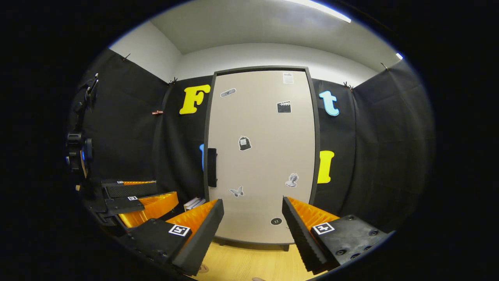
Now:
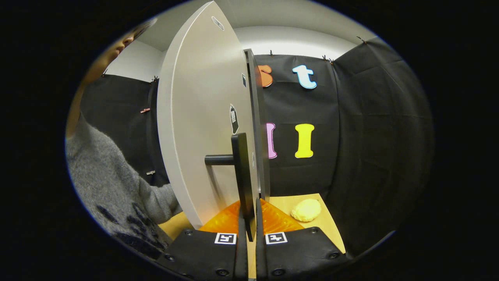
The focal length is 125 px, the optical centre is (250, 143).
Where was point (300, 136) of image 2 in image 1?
[322, 162]
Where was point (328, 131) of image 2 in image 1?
[345, 159]
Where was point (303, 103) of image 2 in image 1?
[326, 130]
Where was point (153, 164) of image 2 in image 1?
[155, 173]
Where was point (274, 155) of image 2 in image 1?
hidden
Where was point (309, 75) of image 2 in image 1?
[333, 101]
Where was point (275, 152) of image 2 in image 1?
hidden
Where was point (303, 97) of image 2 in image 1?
[326, 124]
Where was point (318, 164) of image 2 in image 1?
[333, 190]
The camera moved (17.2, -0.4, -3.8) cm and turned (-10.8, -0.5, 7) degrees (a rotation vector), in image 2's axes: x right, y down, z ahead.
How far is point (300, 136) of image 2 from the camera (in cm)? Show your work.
Match in image 1: (322, 162)
Lens distortion: too large to triangulate
Estimated depth ~ 85.6 cm
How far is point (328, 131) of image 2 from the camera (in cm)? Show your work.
Match in image 1: (345, 159)
Lens distortion: too large to triangulate
Estimated depth ~ 82.5 cm
